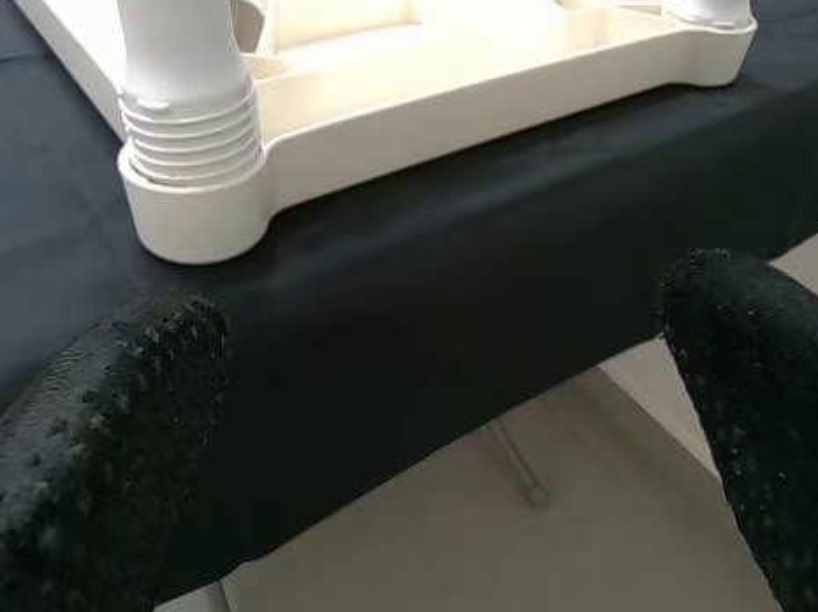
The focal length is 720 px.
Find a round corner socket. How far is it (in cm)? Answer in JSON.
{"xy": [192, 225], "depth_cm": 27.5}
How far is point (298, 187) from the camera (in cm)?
30.7
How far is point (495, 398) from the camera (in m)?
0.346
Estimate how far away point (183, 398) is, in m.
0.084
